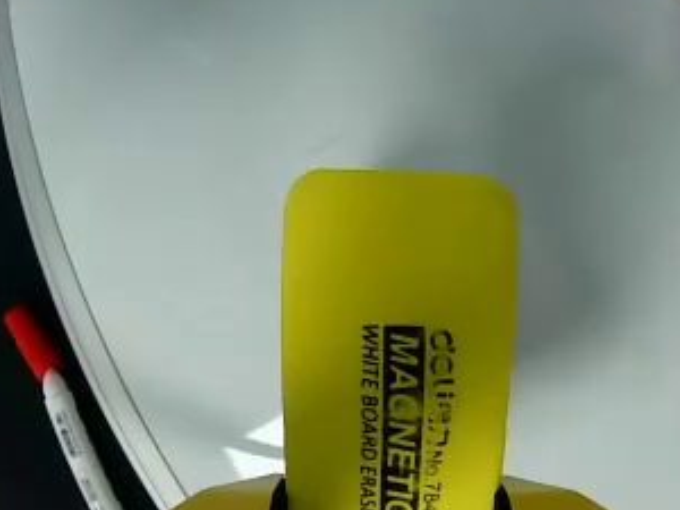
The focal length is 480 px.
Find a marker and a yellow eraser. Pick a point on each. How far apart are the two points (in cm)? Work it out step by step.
Marker: pixel (39, 354), depth ≈ 17.6 cm
Yellow eraser: pixel (402, 266), depth ≈ 9.2 cm
Gap in the image plane ≈ 16.9 cm
Depth gap = 17.6 - 9.2 = 8.4 cm
Distance = sqrt(gap in the image plane^2 + depth gap^2) = sqrt(16.9^2 + 8.4^2) = 18.9 cm
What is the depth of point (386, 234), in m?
0.092
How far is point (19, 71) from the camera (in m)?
0.184
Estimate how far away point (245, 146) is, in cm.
18.0
